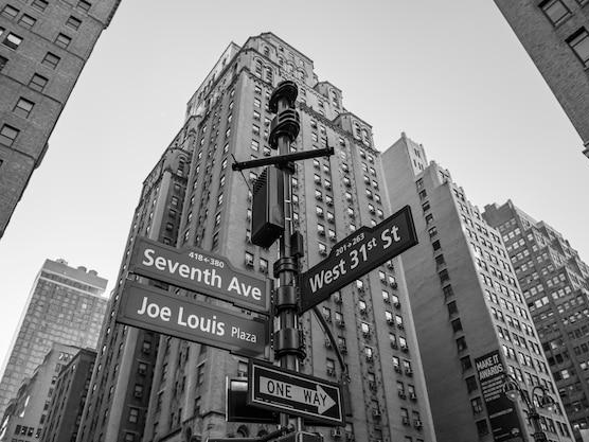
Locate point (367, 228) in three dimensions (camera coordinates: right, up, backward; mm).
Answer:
(1136, -115, -7184)

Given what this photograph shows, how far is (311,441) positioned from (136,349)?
55812 mm

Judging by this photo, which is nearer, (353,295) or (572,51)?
(572,51)

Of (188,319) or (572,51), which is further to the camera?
(572,51)

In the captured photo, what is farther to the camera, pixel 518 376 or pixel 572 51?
pixel 518 376

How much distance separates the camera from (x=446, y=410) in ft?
208

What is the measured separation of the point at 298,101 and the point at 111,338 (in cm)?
4435

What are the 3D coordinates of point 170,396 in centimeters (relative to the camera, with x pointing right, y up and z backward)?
(-1202, -1700, -4492)

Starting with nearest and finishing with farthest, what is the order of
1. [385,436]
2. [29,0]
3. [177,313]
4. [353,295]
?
1. [177,313]
2. [29,0]
3. [385,436]
4. [353,295]

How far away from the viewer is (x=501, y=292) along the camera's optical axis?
73670 mm

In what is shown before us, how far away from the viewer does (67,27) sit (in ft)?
124

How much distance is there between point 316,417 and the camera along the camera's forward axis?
5.75 m

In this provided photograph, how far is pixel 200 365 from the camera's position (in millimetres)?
41604

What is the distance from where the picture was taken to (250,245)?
49.5 meters

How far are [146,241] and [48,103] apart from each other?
3068 centimetres

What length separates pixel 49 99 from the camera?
32.8 meters

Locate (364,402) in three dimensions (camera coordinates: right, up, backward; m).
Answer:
(7.10, -18.23, -46.27)

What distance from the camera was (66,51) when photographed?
1426 inches

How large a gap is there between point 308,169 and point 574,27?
4390 centimetres

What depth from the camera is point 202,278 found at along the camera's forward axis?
24.1 feet

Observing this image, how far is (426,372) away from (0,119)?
62324mm

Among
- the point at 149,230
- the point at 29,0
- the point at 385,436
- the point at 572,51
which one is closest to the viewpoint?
the point at 572,51

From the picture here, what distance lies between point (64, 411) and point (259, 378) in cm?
8528
